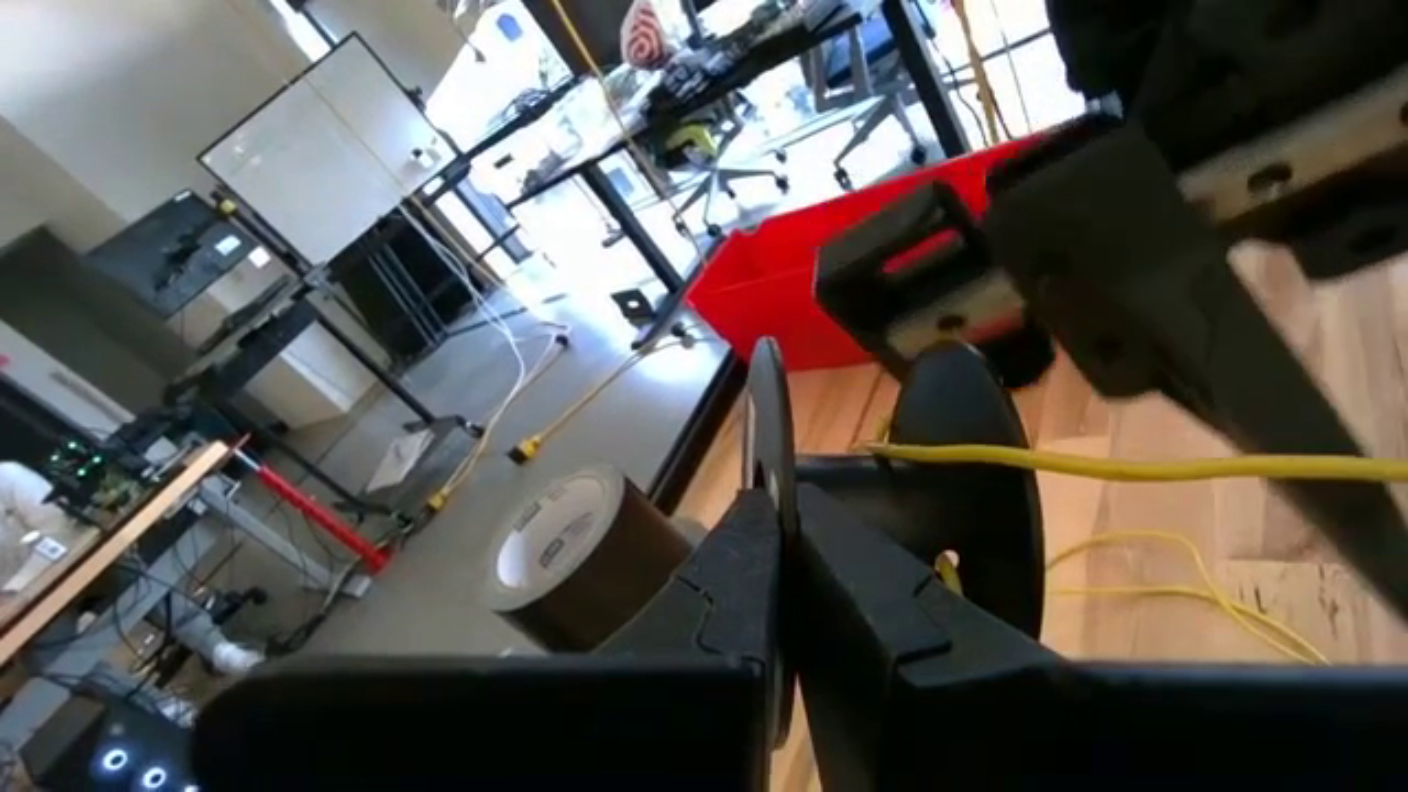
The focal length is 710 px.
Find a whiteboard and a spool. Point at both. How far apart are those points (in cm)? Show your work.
Whiteboard: at (315, 161), depth ≈ 364.4 cm
Spool: at (588, 551), depth ≈ 37.5 cm
Gap in the image plane ≈ 237.7 cm
Depth gap = 364.4 - 37.5 = 326.9 cm
Distance = √(gap in the image plane² + depth gap²) = √(237.7² + 326.9²) = 404.2 cm
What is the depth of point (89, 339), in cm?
370.2
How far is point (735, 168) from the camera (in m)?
3.435
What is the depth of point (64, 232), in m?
3.783
